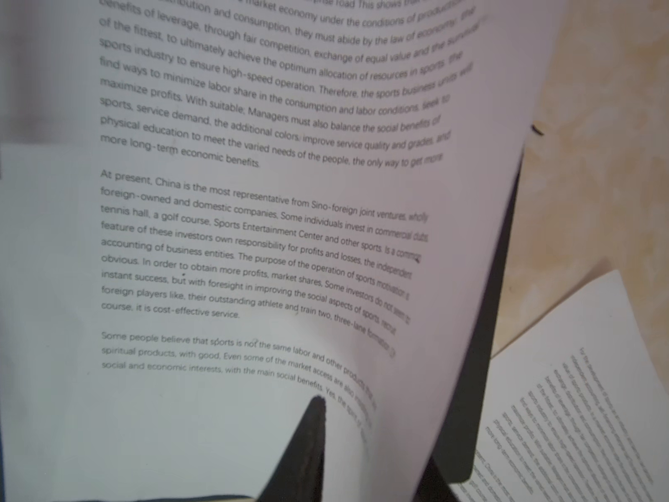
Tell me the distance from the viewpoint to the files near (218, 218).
That's 12.6 centimeters.

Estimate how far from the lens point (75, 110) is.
Looks like 11.5 centimeters.

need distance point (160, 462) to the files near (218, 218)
That's roughly 11.4 centimeters.

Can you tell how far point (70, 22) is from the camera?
Depth: 11.1 centimeters.

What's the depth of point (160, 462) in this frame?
Roughly 14.1 centimeters from the viewpoint.

